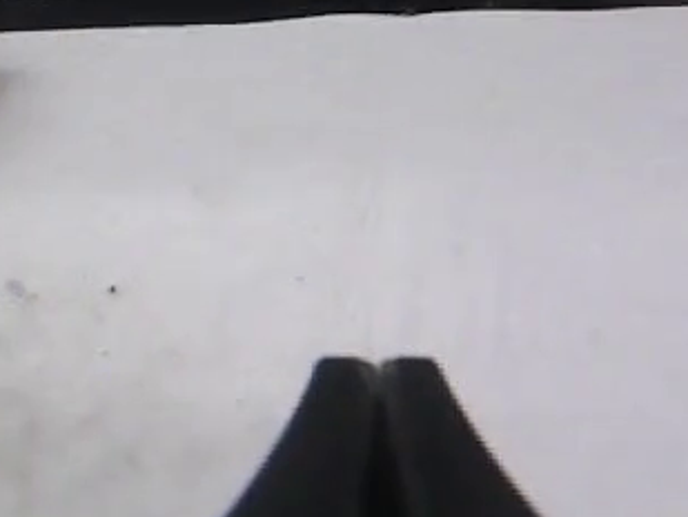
For the point at (87, 408) and the point at (12, 63), which is farther from the camera?
the point at (12, 63)

Please compute the straight-line distance between the point at (241, 235) and the point at (12, 63).
21.8 cm

The point at (32, 223) nearer to the lens than the point at (74, 3)?
yes

Of the two, the point at (241, 317) and the point at (259, 137), which is closest to the camera?
the point at (241, 317)

Tell me how far into the scene the point at (241, 235) sits, measured from the camera.
43.4 cm

Using depth, how far is the point at (259, 137) from the point at (87, 408)?
16.8 cm

